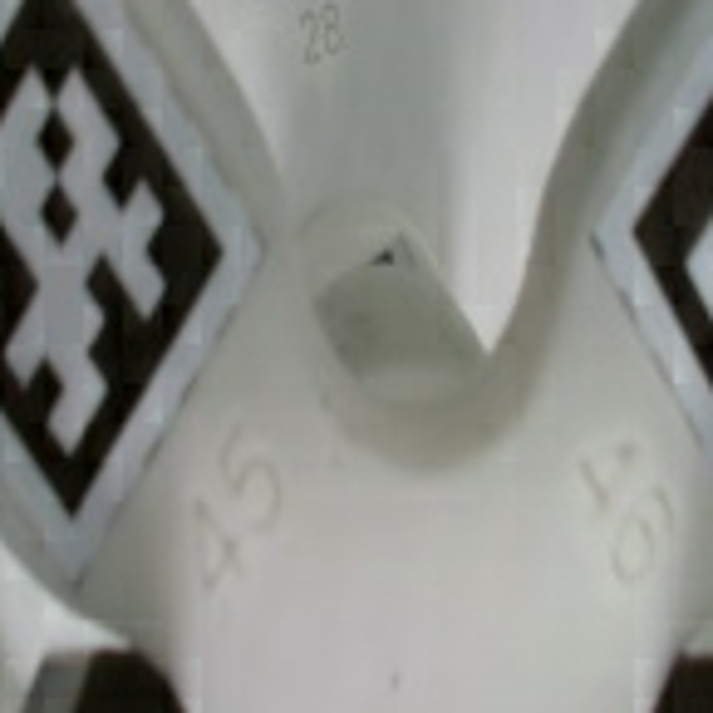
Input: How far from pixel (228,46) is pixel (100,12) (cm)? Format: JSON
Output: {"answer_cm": 11.4}
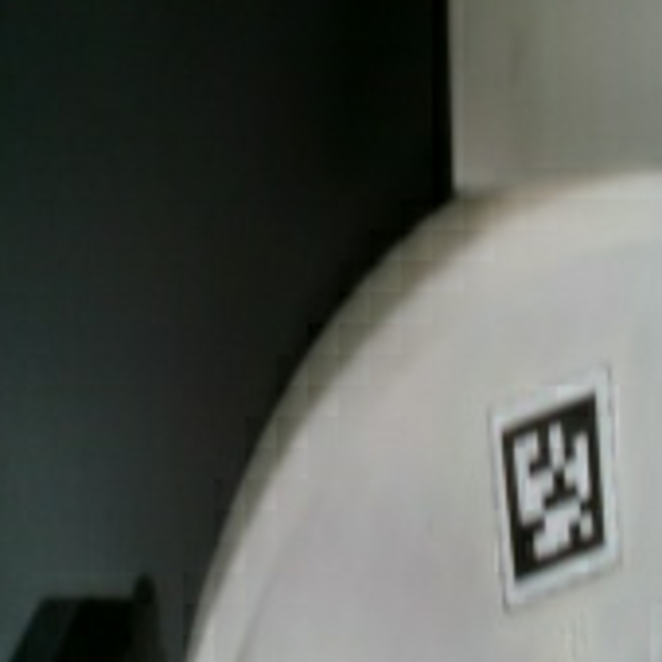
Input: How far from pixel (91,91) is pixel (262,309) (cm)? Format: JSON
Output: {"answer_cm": 4.0}
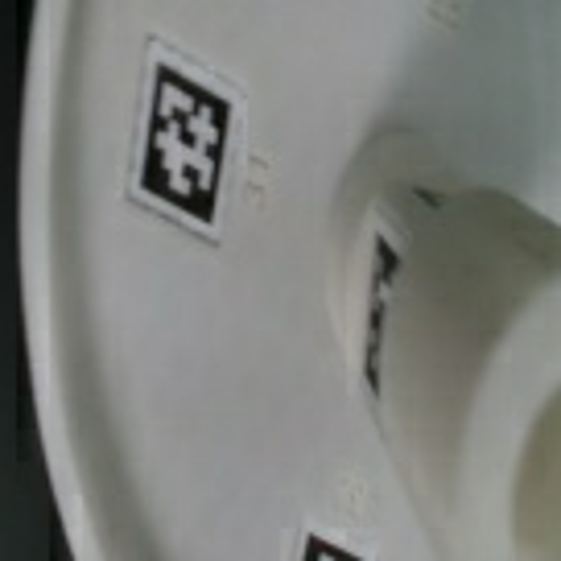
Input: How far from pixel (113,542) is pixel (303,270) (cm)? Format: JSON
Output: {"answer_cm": 7.1}
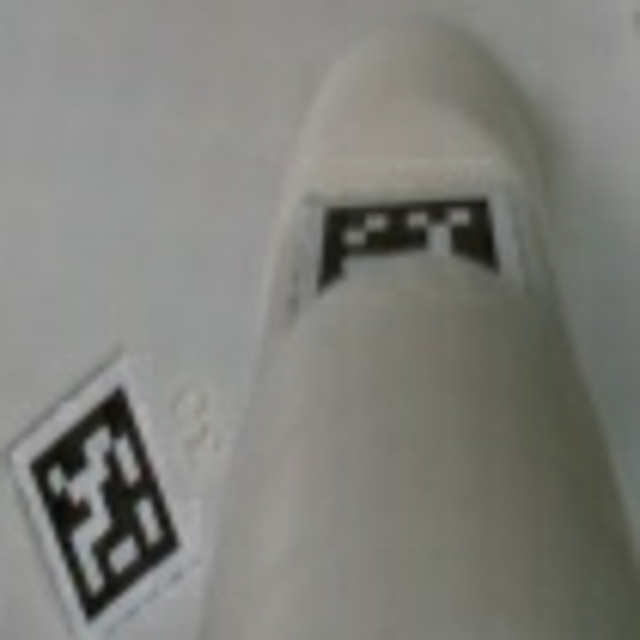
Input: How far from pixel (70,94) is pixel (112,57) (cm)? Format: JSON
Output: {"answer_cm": 0.8}
